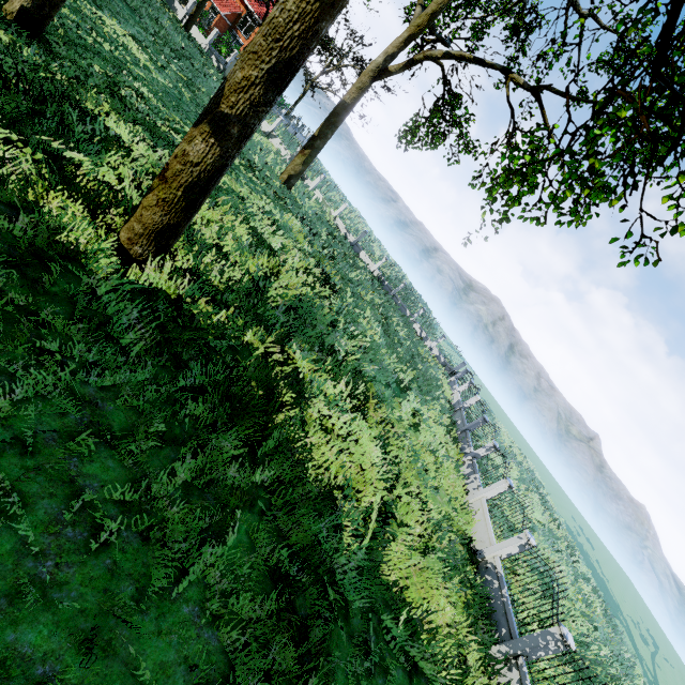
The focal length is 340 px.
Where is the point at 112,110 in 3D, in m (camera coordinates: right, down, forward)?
(-7.17, -7.24, 10.70)

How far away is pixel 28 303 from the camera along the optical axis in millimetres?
5098

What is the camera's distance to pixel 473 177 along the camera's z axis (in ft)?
78.4

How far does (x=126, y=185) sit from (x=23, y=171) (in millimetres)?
2644

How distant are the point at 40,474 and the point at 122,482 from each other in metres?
1.03

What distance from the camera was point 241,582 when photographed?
5152mm

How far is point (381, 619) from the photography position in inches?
281

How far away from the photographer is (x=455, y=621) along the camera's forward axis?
9.30m

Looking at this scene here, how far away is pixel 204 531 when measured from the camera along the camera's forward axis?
5.27m

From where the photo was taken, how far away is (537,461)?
6022 cm

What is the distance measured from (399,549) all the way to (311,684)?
451cm

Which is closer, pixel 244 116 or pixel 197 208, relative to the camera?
pixel 244 116

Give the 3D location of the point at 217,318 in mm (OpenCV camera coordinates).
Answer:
(-3134, -605, 8609)

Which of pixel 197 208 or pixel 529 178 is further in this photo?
pixel 529 178

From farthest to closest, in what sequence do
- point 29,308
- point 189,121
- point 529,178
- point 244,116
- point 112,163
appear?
point 189,121 → point 529,178 → point 112,163 → point 244,116 → point 29,308

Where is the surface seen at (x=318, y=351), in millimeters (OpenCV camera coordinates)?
(-840, 317, 11945)

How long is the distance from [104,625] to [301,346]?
806 centimetres

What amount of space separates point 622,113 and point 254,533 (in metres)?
10.1

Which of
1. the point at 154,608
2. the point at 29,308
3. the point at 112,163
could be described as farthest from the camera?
the point at 112,163

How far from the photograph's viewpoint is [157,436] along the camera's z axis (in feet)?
18.3

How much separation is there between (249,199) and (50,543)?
15205 millimetres

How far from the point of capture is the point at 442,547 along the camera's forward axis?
410 inches
